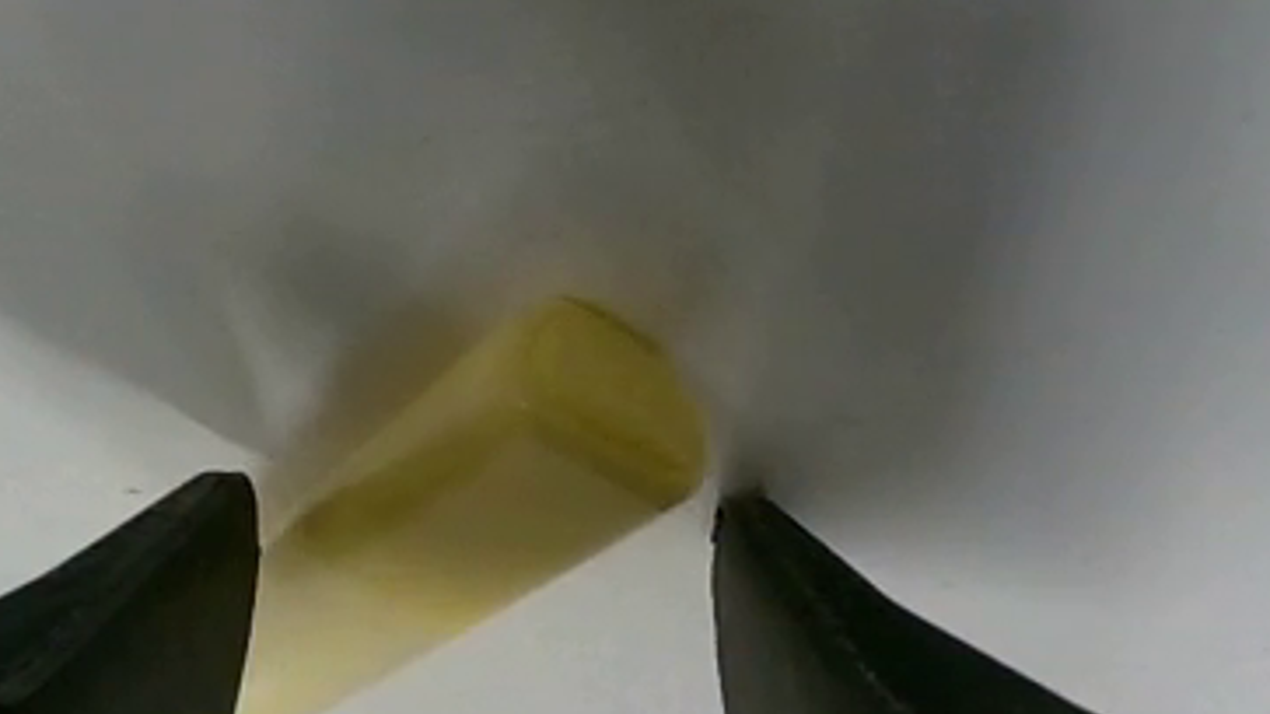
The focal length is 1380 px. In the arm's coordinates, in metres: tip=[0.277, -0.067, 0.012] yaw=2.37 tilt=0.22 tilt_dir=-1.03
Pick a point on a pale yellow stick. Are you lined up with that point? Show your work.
Pale yellow stick: at (467, 495)
Where the gripper would land: (479, 512)
Offset right in the image ≈ 0.002 m
Offset up in the image ≈ 0.018 m
Image right, in the arm's axes = (cos(yaw), sin(yaw)) = (cos(2.37), sin(2.37)) = (-0.717, 0.697)
Image up, in the arm's axes = (-sin(yaw), cos(yaw)) = (-0.697, -0.717)
Move = offset right · image right + offset up · image up = 0.002 · (-0.717, 0.697) + 0.018 · (-0.697, -0.717) = (-0.014, -0.012) m
New position = tip + move = (0.277, -0.067) + (-0.014, -0.012) = (0.263, -0.079) m
Distance to move = √((-0.014)² + (-0.012)²) = 0.018 m
Lined up (within 0.02 m)? 0.018 < 0.02, so yes
